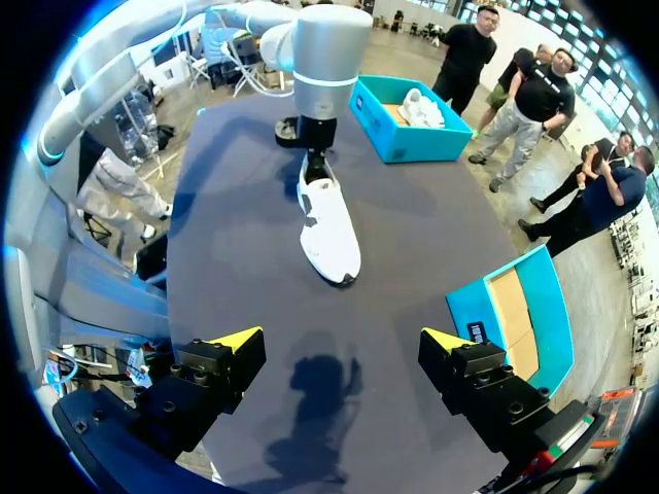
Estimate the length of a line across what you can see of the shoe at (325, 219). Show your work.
True span ≈ 10.0 cm
Edges: (302, 227), (348, 213)
Span in the image = √((348 - 302)² + (227 - 213)²) = 48 px
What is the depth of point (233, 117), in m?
0.649
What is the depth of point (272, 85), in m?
2.142
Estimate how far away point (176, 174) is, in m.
1.464
